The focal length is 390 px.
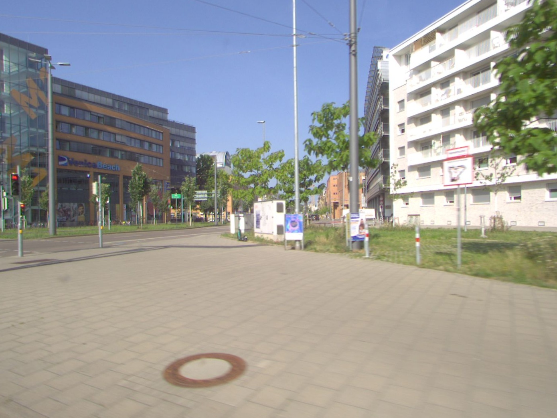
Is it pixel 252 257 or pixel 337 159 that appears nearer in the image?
pixel 252 257

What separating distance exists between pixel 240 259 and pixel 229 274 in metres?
2.88

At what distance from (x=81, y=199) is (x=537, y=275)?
8017cm

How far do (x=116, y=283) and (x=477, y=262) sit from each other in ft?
27.8

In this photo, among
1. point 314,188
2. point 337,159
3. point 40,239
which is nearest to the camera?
point 337,159

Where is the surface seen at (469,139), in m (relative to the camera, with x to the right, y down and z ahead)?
(19.13, -6.65, 40.72)

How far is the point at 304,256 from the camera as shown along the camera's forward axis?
11975 millimetres

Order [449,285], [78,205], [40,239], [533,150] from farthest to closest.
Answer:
[78,205] > [40,239] > [533,150] > [449,285]

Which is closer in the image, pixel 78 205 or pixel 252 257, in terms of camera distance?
pixel 252 257

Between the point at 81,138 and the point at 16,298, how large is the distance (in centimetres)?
7791

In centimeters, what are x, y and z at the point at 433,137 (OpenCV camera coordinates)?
(1731, -768, 4517)

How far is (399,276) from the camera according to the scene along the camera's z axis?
8.05 metres

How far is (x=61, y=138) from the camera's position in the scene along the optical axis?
71.8m

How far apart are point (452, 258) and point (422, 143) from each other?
39382 millimetres

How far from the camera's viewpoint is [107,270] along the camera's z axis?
9650mm

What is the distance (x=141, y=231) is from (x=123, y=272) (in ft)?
85.3

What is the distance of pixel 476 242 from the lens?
54.3 ft

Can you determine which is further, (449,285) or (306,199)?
(306,199)

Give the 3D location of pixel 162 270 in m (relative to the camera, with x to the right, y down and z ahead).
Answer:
(-2.82, 1.44, 9.42)

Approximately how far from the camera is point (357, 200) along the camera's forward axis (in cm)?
1320

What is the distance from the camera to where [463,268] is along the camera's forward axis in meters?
8.79

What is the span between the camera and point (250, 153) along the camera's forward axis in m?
24.8

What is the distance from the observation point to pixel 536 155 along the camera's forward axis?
8.01 meters
